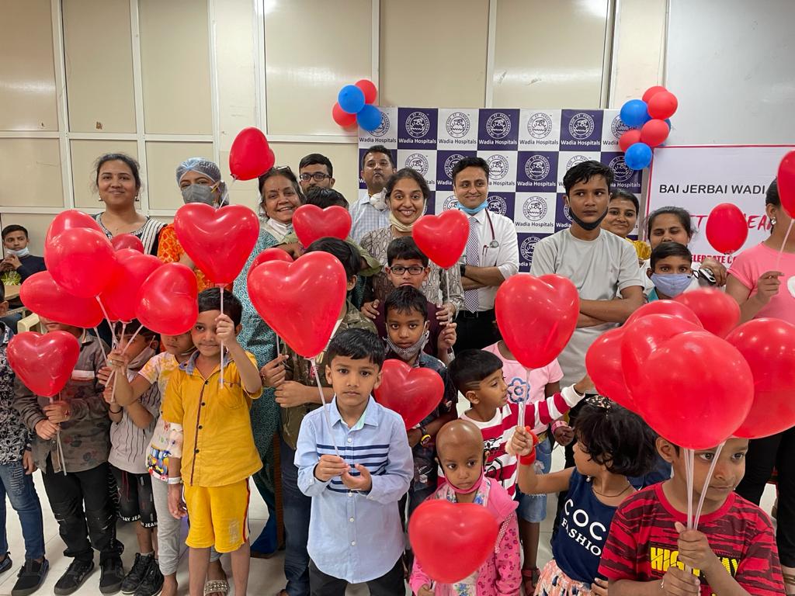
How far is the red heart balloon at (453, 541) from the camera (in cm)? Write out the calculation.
Endpoints: (408, 530), (498, 530)
True size ~ 19.1 cm
Size in the image = 498 - 408 = 90 px
Focal length ~ 520 px
Depth = focal length * true size / size in the image = 520 * 19.1 / 90 = 110.4 cm
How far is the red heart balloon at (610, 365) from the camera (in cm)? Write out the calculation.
Endpoints: (618, 327), (631, 410)
True size ~ 17.3 cm
Size in the image = sqrt((631 - 618)**2 + (410 - 327)**2) = 84 px
Depth = focal length * true size / size in the image = 520 * 17.3 / 84 = 107.1 cm
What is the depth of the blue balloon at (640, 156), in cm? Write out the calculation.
Endpoints: (624, 156), (652, 156)
True size ~ 21.7 cm
Size in the image = 652 - 624 = 28 px
Depth = focal length * true size / size in the image = 520 * 21.7 / 28 = 403.0 cm
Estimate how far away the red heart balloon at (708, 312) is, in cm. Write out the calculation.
Endpoints: (687, 290), (730, 331)
True size ~ 14.5 cm
Size in the image = sqrt((730 - 687)**2 + (331 - 290)**2) = 59 px
Depth = focal length * true size / size in the image = 520 * 14.5 / 59 = 127.8 cm
